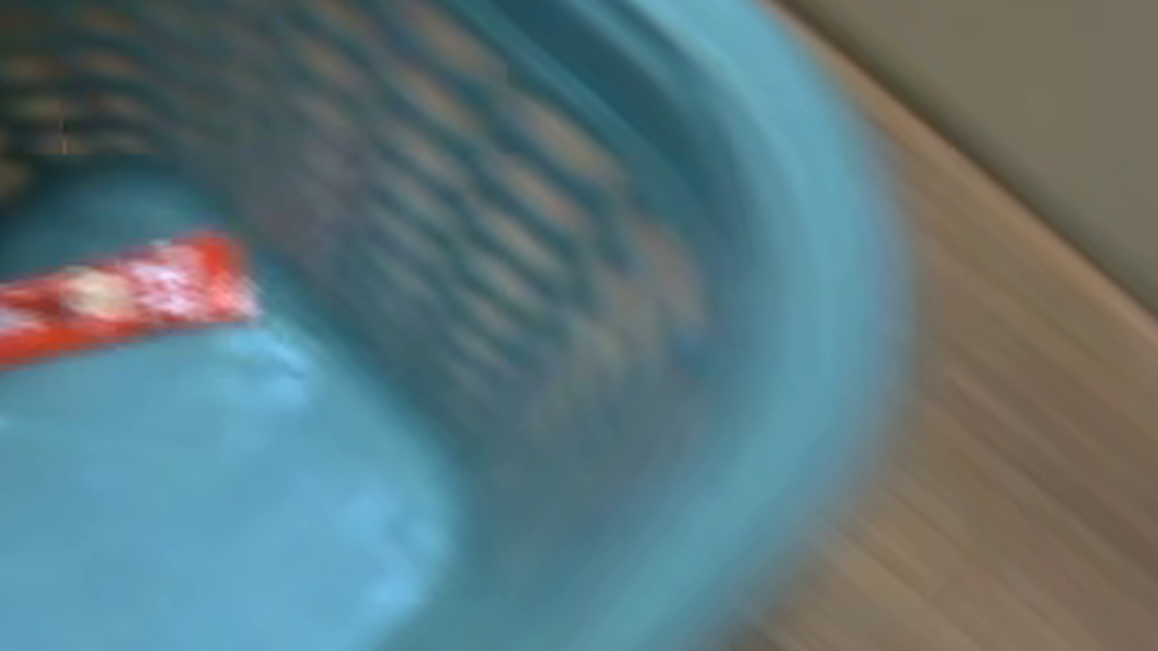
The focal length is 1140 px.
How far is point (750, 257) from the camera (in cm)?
19.2
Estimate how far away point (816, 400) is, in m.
0.174
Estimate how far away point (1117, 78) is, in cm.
44.8
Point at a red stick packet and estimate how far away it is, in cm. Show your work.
Pixel: (169, 285)
Endpoints: (14, 281), (30, 363)
Size in the image = √((30 - 14)² + (363 - 281)²) = 84 px
True size ≈ 3.1 cm
Depth = focal length × true size / size in the image = 1140 × 3.1 / 84 = 42.1 cm
